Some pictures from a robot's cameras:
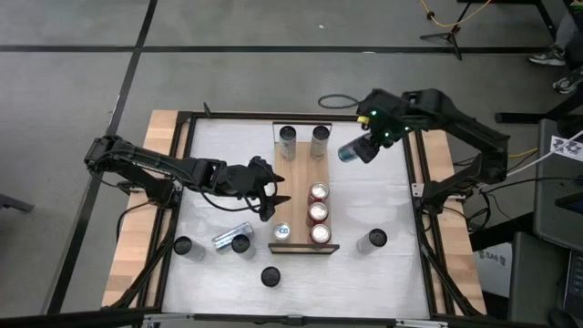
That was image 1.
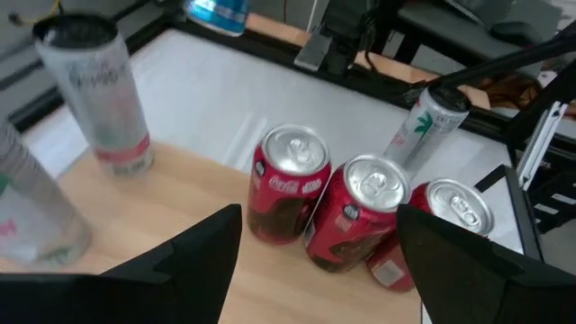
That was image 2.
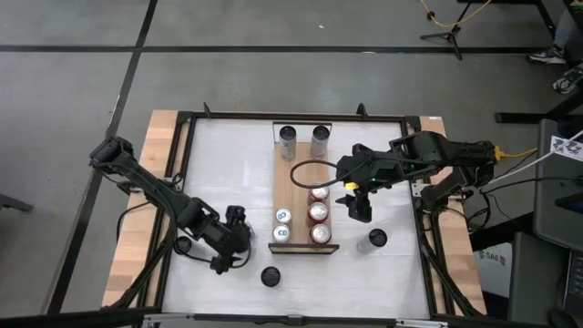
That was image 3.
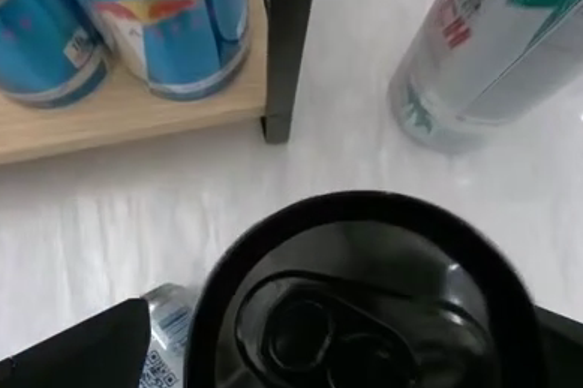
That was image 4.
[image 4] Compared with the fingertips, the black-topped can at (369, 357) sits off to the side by 0.004 m to the right.
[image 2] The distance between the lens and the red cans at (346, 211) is 0.215 m.
